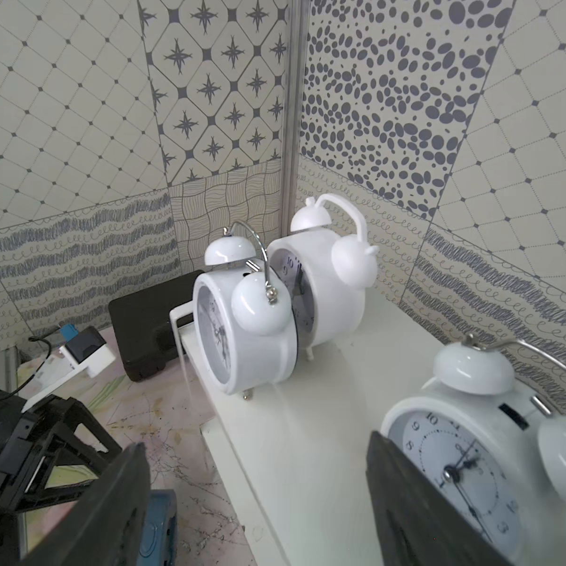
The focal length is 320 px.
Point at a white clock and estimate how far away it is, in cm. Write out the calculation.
Pixel: (323, 264)
Edge pixels: (306, 205), (350, 331)
Span in pixels = √((350 − 306)² + (331 − 205)²) = 133 px
Real span ≈ 9.7 cm
Depth = focal length × real span / span in pixels = 320 × 9.7 / 133 = 23.3 cm
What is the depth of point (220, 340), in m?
0.235
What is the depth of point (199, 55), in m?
0.595
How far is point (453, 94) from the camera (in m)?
0.472
